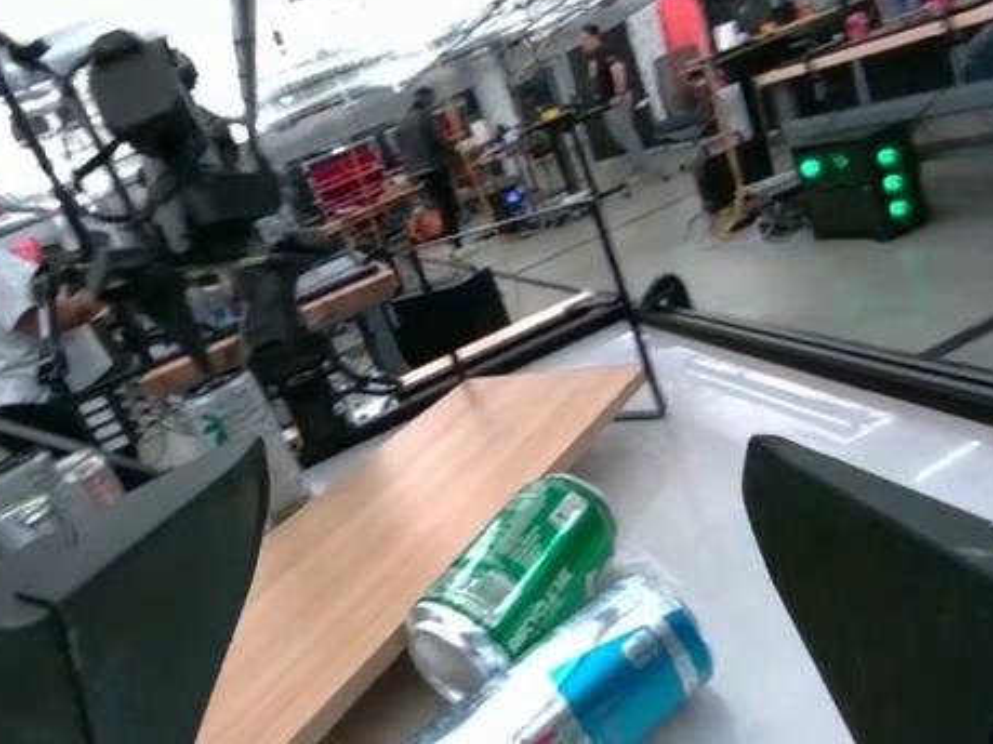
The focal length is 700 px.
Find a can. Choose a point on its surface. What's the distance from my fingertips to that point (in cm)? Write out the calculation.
Where the fingertips would meet: pixel (518, 473), depth: about 10.9 cm
Can: pixel (511, 589), depth: about 34.3 cm
Forward = object depth - fingertip depth = 34.3 - 10.9 = 23.4 cm
Right of the fingertips: about 1.9 cm
Down from the fingertips: about 9.7 cm
Straight-line distance = sqrt(forward^2 + right^2 + down^2) = sqrt(23.4^2 + 1.9^2 + 9.7^2) = 25.4 cm
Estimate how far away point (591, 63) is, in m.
4.56
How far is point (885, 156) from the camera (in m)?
2.97
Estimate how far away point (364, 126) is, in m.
4.57
